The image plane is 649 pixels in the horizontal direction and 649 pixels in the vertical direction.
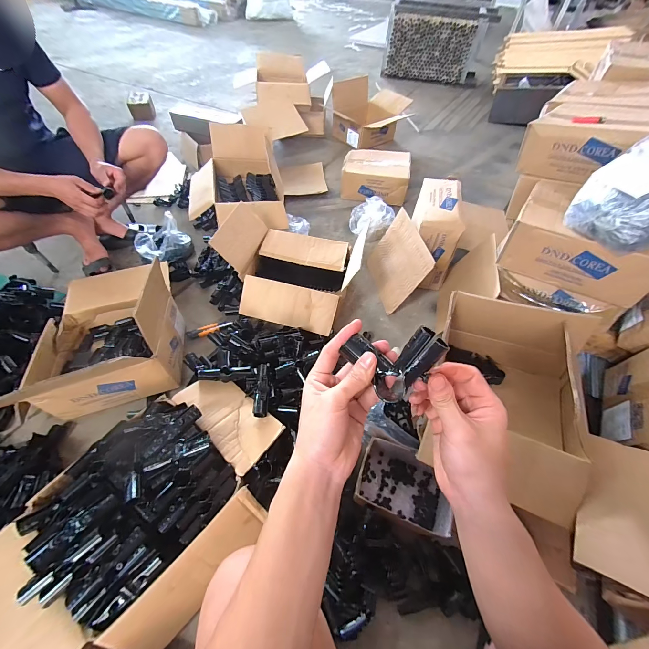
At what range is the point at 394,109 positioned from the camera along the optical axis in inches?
78.30

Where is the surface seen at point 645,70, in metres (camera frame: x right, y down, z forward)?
(1.221, -0.965, 1.108)

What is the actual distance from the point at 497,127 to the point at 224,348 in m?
2.415

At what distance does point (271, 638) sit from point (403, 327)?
902 mm

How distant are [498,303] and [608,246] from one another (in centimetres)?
24.0

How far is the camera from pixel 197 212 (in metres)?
1.199

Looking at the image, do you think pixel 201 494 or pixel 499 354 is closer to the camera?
pixel 201 494

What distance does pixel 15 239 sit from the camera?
37.16 inches

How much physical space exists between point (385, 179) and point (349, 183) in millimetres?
178

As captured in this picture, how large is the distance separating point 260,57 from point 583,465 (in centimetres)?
269.2

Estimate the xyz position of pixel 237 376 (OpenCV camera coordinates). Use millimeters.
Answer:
(-230, 139, 774)

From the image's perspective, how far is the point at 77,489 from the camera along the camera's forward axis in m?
0.556

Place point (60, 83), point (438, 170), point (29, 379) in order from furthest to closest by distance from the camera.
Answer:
1. point (438, 170)
2. point (60, 83)
3. point (29, 379)

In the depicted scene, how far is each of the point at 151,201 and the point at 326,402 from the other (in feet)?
5.299

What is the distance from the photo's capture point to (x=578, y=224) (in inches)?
27.04

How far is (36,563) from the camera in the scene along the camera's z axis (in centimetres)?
47.9

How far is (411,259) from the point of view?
3.266 feet

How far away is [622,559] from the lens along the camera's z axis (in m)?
0.497

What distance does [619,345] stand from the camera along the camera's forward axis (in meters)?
0.818

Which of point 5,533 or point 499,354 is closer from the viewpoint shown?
point 5,533

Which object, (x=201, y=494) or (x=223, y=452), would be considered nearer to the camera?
(x=201, y=494)

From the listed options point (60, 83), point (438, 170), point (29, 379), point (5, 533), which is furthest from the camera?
point (438, 170)

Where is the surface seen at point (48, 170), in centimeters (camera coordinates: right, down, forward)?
(-101.5, -56.9, 107.5)
